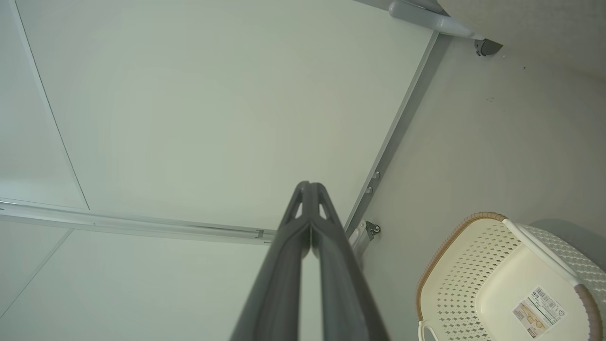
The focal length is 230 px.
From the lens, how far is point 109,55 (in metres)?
0.665

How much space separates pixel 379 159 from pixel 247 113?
0.532 meters

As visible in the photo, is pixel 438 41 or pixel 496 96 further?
pixel 438 41

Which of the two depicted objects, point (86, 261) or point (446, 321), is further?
point (86, 261)

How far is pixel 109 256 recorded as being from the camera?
839 mm

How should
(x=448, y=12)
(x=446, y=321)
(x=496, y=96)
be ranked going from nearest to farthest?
(x=448, y=12)
(x=446, y=321)
(x=496, y=96)

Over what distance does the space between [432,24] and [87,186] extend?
1365mm

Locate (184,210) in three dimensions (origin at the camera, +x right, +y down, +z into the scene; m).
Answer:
(-0.520, 0.182, 1.023)

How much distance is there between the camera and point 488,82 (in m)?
0.566

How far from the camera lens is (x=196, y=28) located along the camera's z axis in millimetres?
647

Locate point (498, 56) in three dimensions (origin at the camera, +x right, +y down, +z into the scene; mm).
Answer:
(478, -276, 546)

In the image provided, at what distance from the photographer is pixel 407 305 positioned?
746mm

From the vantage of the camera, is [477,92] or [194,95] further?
[194,95]

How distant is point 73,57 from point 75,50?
25mm

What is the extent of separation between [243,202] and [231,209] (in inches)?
2.69

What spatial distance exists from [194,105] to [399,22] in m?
0.684

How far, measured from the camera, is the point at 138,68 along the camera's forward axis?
691mm

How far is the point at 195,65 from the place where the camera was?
0.701 m

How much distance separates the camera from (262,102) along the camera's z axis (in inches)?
30.61

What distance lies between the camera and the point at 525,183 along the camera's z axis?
457 mm

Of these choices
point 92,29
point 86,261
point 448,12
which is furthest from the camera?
point 86,261

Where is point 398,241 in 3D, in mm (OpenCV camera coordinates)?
(350, 260, 841)

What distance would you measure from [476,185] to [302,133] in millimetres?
544
